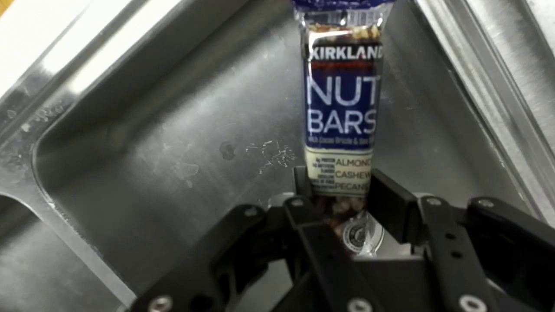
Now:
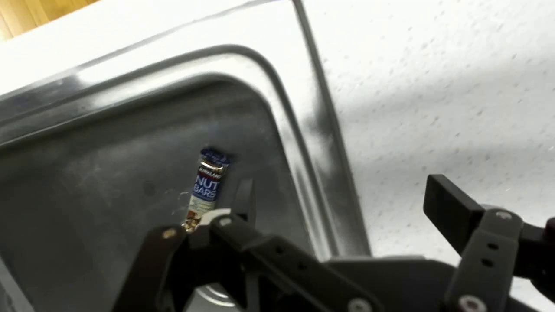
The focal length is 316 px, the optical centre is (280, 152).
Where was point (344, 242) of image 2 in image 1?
[525, 83]
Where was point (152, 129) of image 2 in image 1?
[213, 77]
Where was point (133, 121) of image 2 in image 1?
[190, 73]
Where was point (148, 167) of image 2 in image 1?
[220, 125]
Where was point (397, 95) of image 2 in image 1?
out of view
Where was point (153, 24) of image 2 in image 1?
out of view
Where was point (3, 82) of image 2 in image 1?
[43, 30]
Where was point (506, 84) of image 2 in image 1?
out of view
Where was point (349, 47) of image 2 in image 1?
out of view
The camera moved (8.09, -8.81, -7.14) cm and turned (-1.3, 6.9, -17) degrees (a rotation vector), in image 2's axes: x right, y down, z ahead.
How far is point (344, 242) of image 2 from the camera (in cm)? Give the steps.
Same point in image 1: (525, 83)
Lens distortion: small
With the camera's turn undone = (525, 83) rotated by (1.3, -6.9, 17) degrees = (479, 145)
Parallax in x = 479 - 344 = 135 px
Pixels from centre = 479 - 280 = 199 px
Depth = (focal length · move right - pixels from centre · move ahead) / parallax = (316 · 8.09 - 199 · (-7.14)) / 135 = (2556.44 - (-1420.86)) / 135 = 3977.3 / 135 = 29.5 cm
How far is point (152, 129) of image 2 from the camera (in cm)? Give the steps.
Same point in image 1: (213, 77)
Lens distortion: small
With the camera's turn undone = (213, 77) rotated by (1.3, -6.9, 17) degrees = (199, 45)
Parallax in y = 45 - 129 = -84 px
Pixels from centre = 45 - 152 = -107 px
Depth = (focal length · move down - pixels from centre · move ahead) / parallax = (316 · (-8.81) - (-107) · (-7.14)) / (-84) = (-2783.96 - 763.98) / (-84) = -3547.94 / (-84) = 42.2 cm
